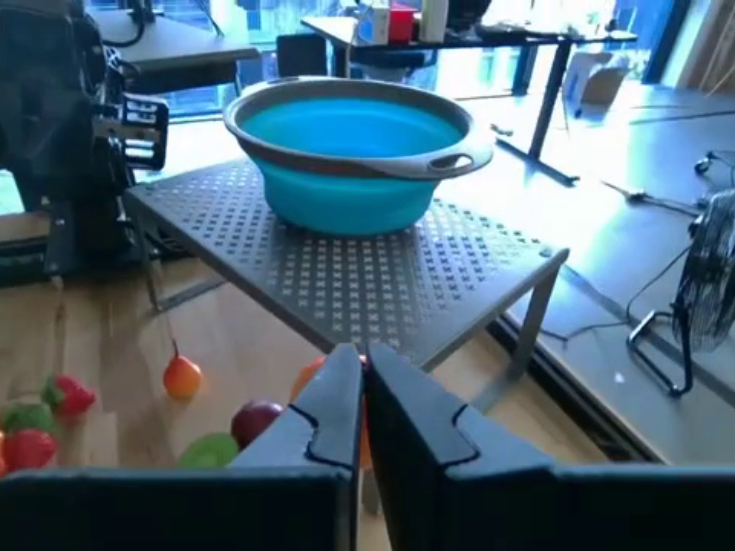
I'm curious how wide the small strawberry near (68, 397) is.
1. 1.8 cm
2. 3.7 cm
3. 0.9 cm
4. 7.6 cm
2. 3.7 cm
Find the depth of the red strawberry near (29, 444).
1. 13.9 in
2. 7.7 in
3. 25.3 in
1. 13.9 in
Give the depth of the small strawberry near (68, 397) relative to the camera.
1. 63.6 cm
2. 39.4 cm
2. 39.4 cm
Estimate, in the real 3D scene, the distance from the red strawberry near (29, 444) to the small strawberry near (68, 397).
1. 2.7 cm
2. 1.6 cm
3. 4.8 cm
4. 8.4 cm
3. 4.8 cm
